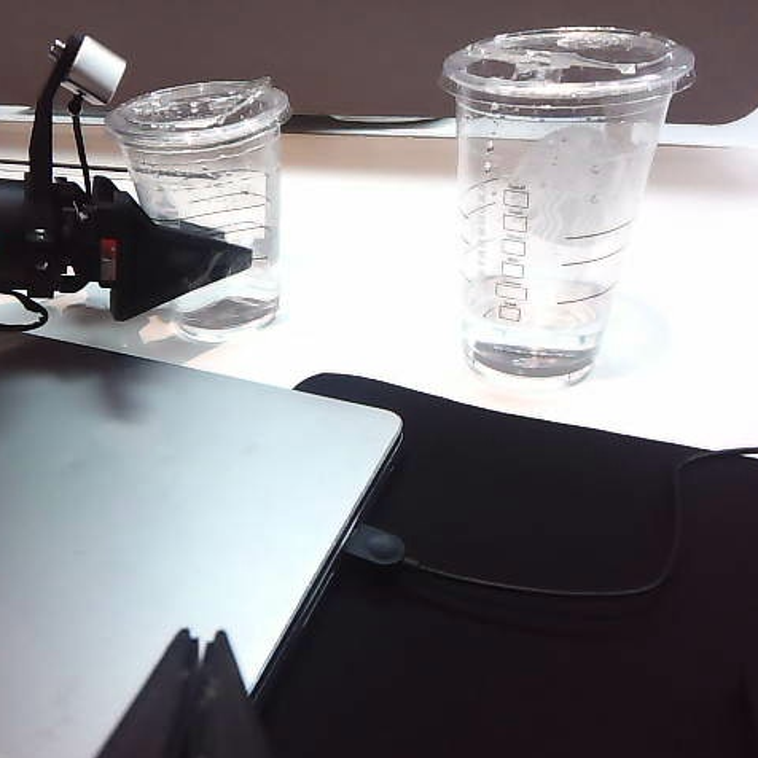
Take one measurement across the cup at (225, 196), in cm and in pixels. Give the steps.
Actual size ≈ 13.8 cm
Endpoints: (188, 85), (268, 322)
Apparent size = √((268 - 188)² + (322 - 85)²) = 250 px
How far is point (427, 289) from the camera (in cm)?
45.4
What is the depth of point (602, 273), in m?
0.321
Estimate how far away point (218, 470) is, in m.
0.290
